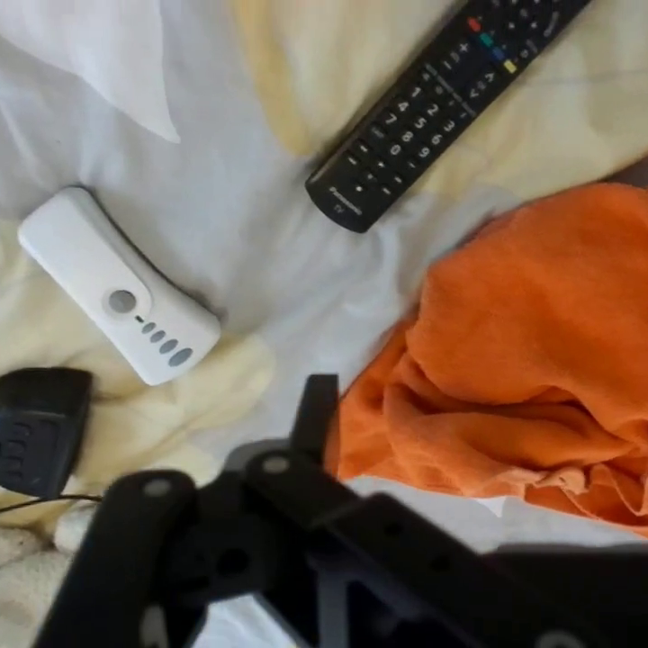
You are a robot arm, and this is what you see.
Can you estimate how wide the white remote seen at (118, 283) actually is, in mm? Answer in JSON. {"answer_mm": 48}
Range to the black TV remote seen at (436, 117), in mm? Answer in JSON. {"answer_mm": 387}
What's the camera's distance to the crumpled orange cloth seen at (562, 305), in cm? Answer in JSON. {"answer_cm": 41.1}
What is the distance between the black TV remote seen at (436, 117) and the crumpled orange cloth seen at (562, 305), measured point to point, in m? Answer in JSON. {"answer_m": 0.138}
